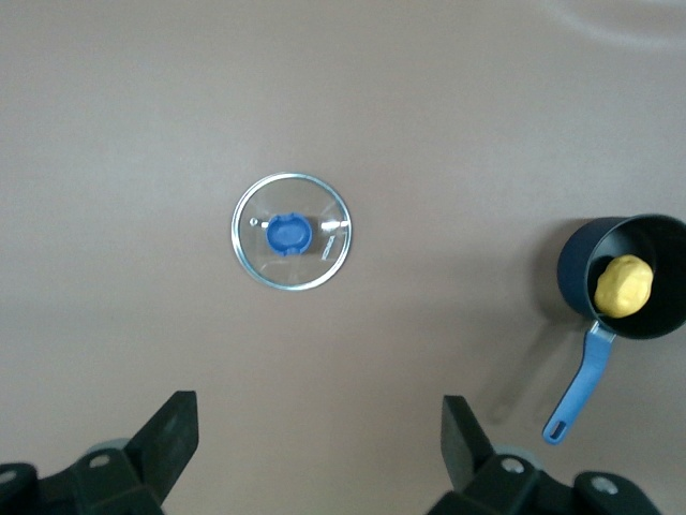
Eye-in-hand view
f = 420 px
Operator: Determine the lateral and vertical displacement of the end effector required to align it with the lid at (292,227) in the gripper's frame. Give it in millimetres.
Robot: 63 to the left, 73 up
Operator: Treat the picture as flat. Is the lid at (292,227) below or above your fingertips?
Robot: above
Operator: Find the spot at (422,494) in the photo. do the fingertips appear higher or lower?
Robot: higher
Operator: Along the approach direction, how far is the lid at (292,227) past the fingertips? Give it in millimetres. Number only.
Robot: 402
